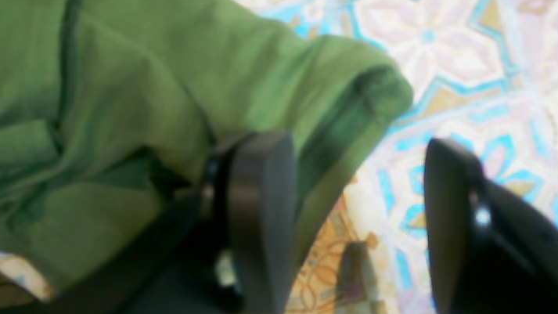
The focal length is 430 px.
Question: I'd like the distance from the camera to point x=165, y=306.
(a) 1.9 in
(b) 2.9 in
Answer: b

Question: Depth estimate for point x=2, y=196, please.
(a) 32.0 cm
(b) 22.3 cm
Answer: b

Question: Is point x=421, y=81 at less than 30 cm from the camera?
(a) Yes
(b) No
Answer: a

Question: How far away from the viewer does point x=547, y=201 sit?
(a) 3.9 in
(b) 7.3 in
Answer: b

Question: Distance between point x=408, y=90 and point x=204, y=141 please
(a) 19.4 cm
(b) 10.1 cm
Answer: b

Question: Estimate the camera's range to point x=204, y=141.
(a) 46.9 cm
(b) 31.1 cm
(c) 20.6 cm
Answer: c

